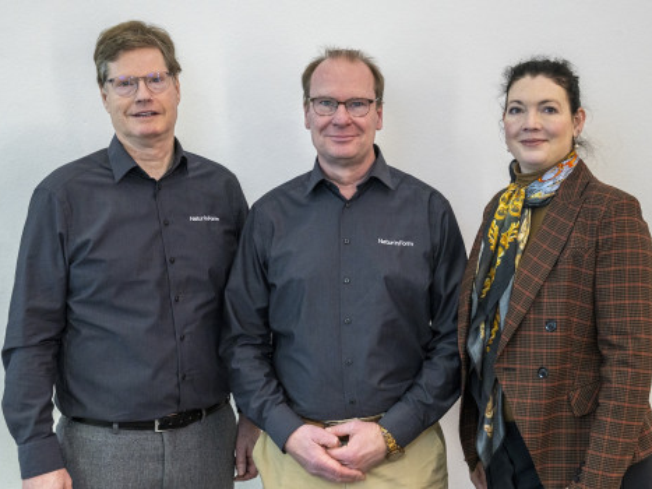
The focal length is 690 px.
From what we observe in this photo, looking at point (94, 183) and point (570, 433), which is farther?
point (94, 183)

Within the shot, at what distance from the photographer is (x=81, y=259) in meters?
1.93

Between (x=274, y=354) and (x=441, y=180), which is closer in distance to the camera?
(x=274, y=354)

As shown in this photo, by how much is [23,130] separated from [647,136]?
2.21 meters

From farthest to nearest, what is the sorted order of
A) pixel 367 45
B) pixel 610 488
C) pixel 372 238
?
pixel 367 45
pixel 372 238
pixel 610 488

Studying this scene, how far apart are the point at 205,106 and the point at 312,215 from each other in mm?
812

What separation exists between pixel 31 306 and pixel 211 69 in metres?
1.11

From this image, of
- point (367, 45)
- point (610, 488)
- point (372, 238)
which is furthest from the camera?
point (367, 45)

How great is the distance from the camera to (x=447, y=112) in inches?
99.8

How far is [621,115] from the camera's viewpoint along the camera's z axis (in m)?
2.42

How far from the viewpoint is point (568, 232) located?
1.67 meters

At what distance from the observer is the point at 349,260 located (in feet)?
6.33

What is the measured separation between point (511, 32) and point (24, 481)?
7.02 feet

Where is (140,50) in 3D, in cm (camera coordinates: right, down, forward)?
(-54, -56, 201)

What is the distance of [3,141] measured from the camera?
2461mm

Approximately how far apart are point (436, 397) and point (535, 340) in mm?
357

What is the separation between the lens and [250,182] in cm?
259

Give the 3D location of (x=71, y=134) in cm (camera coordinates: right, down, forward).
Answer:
(-92, -40, 250)

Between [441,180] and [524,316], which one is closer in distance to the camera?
[524,316]

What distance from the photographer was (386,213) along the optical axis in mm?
1986

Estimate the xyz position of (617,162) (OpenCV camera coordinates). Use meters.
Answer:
(1.03, -0.29, 2.43)

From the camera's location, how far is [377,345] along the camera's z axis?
188 centimetres

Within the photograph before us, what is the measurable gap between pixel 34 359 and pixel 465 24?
71.8 inches
